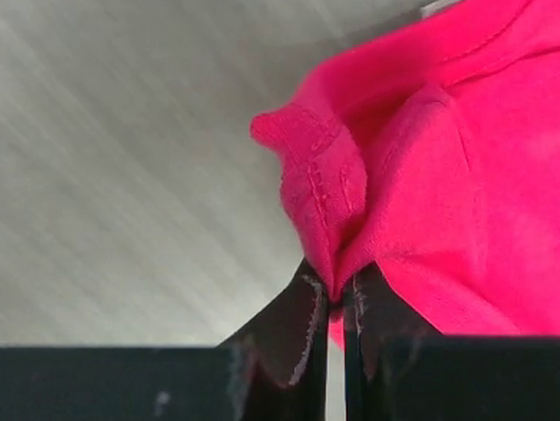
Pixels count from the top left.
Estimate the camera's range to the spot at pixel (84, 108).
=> Its depth is about 17.5 centimeters.
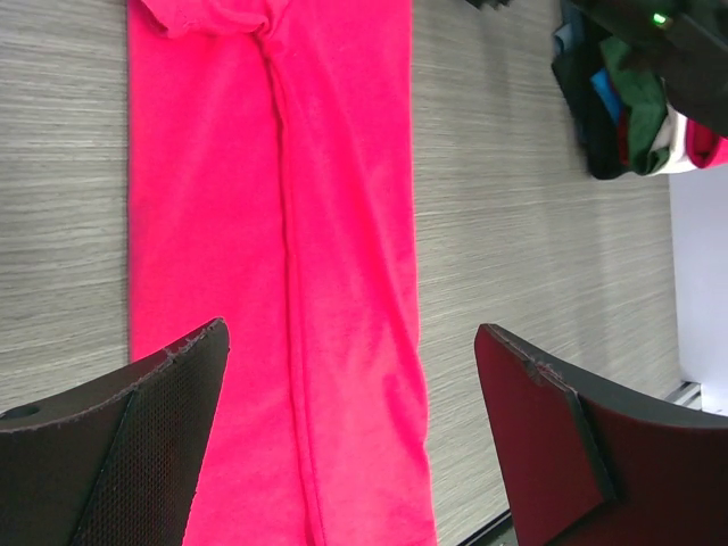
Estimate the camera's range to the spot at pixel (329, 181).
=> Its depth is about 29.6 centimeters.
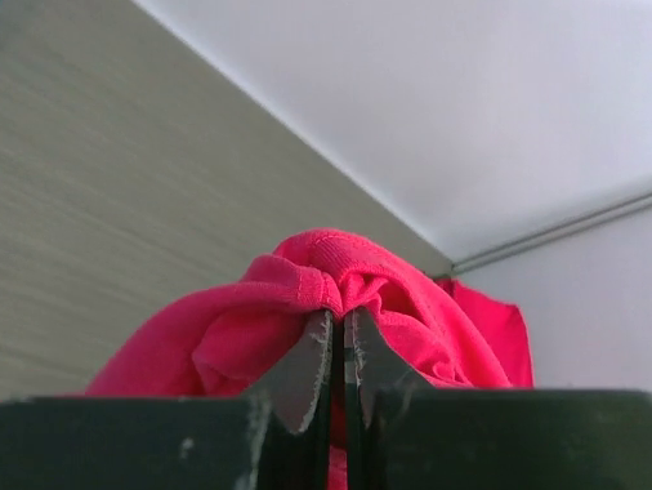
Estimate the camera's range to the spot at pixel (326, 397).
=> Its depth is about 7.8 centimeters.
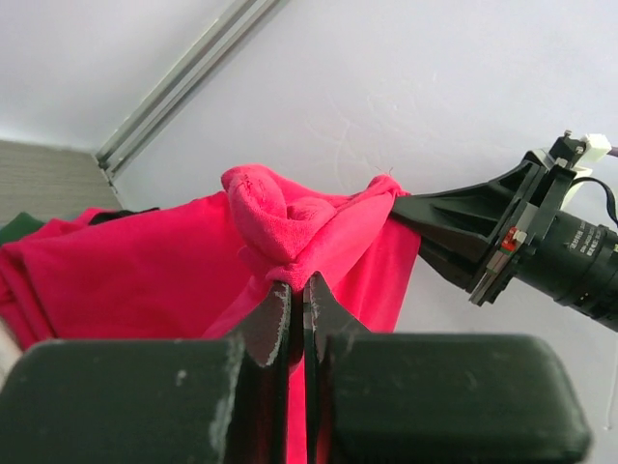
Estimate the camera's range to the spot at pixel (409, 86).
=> Its depth is about 40.5 centimeters.
